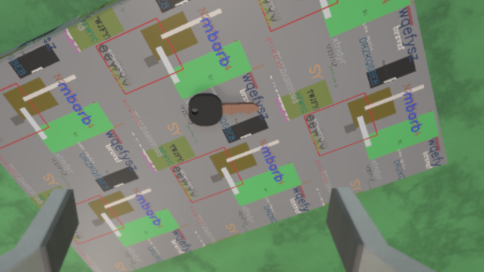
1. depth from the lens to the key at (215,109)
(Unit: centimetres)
Along the camera's viewing axis, the key at (215,109) is 21.5 cm out.
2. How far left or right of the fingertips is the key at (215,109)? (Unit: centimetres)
The arm's lateral step to align the jaws with the key at (215,109) is 0.7 cm to the right.
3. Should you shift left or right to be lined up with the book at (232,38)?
With respect to the fingers, the book at (232,38) is located on the right.
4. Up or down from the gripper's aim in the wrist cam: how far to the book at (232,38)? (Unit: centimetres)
Measured in the wrist cam image, the book at (232,38)'s vertical distance from the end effector's aim line is 3.9 cm up.
